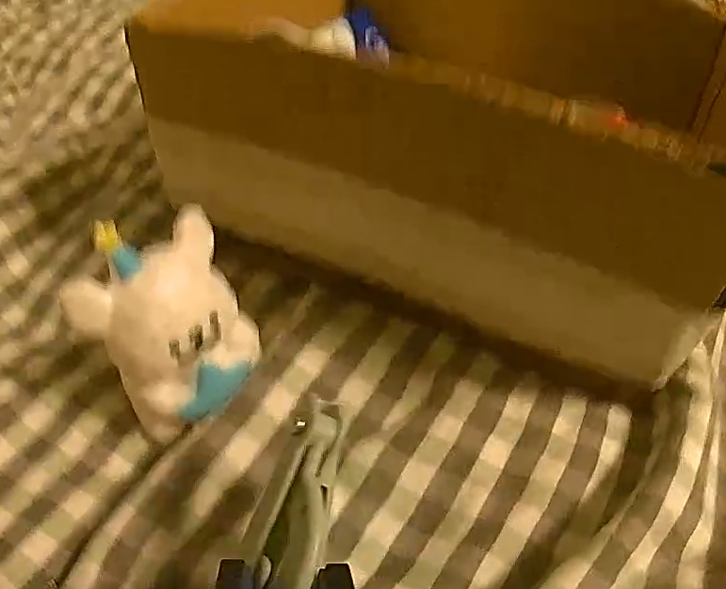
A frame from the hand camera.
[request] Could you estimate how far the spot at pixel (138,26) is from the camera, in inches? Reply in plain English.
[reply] In this image, the depth of the spot at pixel (138,26) is roughly 7.0 inches.
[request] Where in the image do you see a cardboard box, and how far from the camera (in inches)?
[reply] (472,194), 6.7 inches
